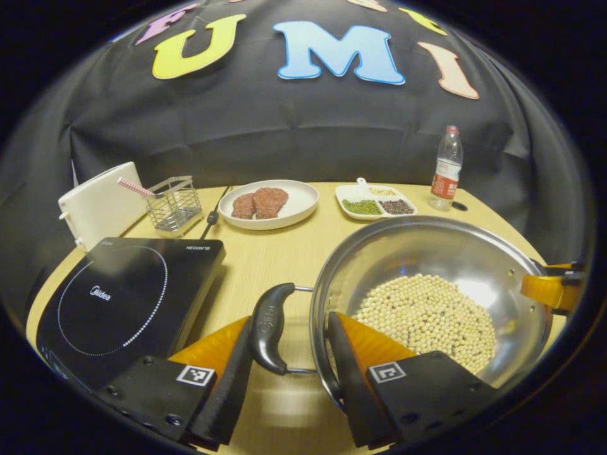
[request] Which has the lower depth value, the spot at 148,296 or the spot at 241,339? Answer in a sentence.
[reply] Comparing how far the spot at 148,296 and the spot at 241,339 are from the camera, the nearer is the spot at 241,339.
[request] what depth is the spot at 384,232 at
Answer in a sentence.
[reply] Relative to the camera, the spot at 384,232 sits at a depth of 8 inches.
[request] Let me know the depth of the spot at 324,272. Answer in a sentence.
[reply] The spot at 324,272 has a depth from the camera of 6 inches.
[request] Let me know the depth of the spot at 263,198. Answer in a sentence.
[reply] The spot at 263,198 has a depth from the camera of 17 inches.
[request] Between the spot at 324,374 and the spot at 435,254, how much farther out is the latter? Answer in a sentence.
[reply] From the viewpoint, the spot at 435,254 is farther than the spot at 324,374 by approximately 5 inches.
